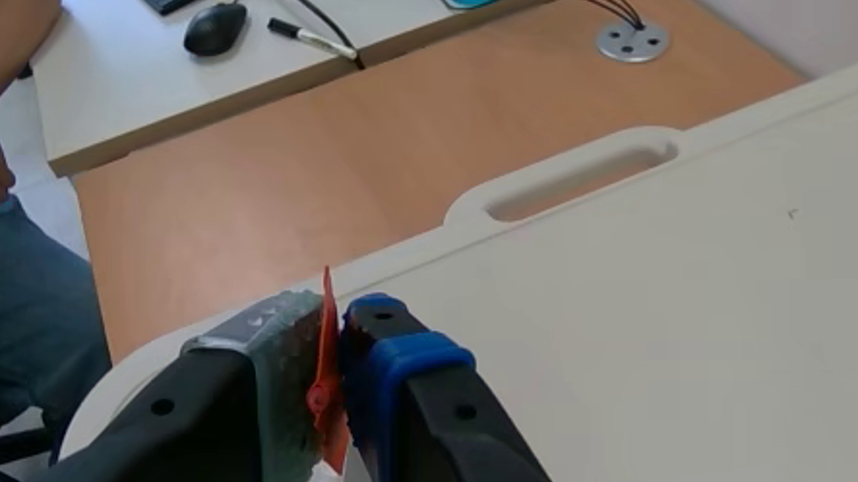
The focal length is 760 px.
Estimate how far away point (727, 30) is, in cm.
78.7
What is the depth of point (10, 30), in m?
0.90
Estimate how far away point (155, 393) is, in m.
0.09
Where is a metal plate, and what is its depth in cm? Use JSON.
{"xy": [624, 43], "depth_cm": 79.6}
